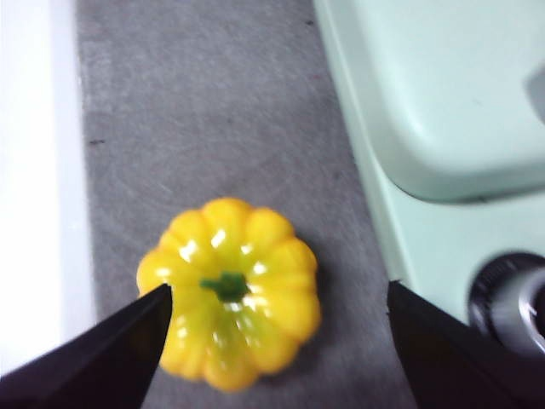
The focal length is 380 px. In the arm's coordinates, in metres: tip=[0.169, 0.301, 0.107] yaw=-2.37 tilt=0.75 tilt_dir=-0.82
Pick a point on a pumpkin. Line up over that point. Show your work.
Pumpkin: at (228, 290)
Spot straight below the gripper: (279, 307)
Gap right in the picture ~ -0.021 m
Gap up in the picture ~ 0.007 m
Picture right, in the arm's axes = (cos(yaw), sin(yaw)) = (cos(-2.37), sin(-2.37)) = (-0.717, -0.697)
Picture up, in the arm's axes = (-sin(yaw), cos(yaw)) = (0.697, -0.717)
Move = gap right * picture right + gap up * picture up = -0.021 * (-0.717, -0.697) + 0.007 * (0.697, -0.717) = (0.020, 0.010) m
Target = tip + move = (0.169, 0.301) + (0.020, 0.010) = (0.189, 0.311) m
Length of the move = sqrt(0.020**2 + 0.010**2) = 0.022 m
Lined up before the move (within 0.02 m)? 0.022 >= 0.02, so no
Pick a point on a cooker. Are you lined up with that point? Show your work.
Cooker: at (508, 302)
Spot straight below the gripper: (279, 307)
Gap right in the picture ~ 0.081 m
Gap up in the picture ~ 0.000 m
Picture right, in the arm's axes = (cos(yaw), sin(yaw)) = (cos(-2.37), sin(-2.37)) = (-0.717, -0.697)
Picture up, in the arm's axes = (-sin(yaw), cos(yaw)) = (0.697, -0.717)
Move = gap right * picture right + gap up * picture up = 0.081 * (-0.717, -0.697) + 0.000 * (0.697, -0.717) = (-0.058, -0.056) m
Target = tip + move = (0.169, 0.301) + (-0.058, -0.056) = (0.111, 0.245) m
Length of the move = sqrt((-0.058)**2 + (-0.056)**2) = 0.081 m
Lined up (within 0.02 m)? 0.081 >= 0.02, so no
